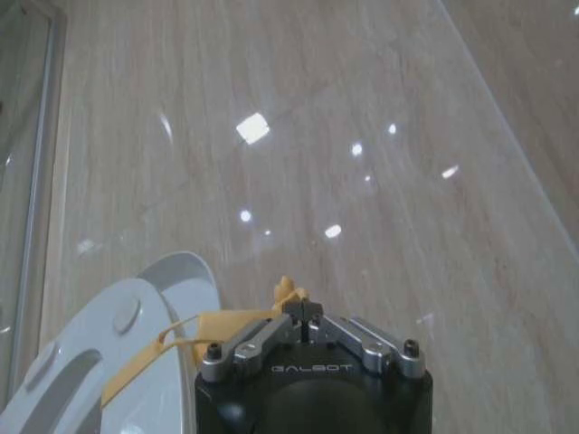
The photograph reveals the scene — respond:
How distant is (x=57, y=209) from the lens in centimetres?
86.6

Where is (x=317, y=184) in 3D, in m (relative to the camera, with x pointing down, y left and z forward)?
(-0.046, -0.046, 0.503)

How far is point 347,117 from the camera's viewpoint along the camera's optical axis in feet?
1.67

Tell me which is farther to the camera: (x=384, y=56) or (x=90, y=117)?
(x=90, y=117)

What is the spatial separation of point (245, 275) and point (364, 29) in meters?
0.40

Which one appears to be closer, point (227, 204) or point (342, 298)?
point (342, 298)

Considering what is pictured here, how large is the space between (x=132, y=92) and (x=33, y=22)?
0.76 metres

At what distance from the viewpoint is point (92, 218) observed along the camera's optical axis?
77.7 centimetres

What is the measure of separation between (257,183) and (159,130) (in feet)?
1.15

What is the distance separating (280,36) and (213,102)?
189 mm

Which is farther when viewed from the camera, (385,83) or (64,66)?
(64,66)

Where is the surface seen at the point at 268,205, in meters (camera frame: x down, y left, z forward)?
(-0.021, 0.041, 0.531)

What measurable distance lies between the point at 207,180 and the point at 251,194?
12.8 cm

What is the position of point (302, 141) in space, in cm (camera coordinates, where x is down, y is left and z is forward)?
(-10.9, -2.1, 53.8)

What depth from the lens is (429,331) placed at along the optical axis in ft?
1.22

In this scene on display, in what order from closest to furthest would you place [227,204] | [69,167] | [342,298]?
[342,298] < [227,204] < [69,167]

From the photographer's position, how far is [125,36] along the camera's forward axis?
3.072ft

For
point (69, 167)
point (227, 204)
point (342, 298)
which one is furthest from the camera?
point (69, 167)

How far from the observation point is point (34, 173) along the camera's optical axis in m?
0.91

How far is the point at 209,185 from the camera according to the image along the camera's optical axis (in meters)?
0.62

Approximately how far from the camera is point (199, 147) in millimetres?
662

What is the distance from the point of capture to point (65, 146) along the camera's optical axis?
93.3cm

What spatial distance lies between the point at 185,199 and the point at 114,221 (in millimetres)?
231
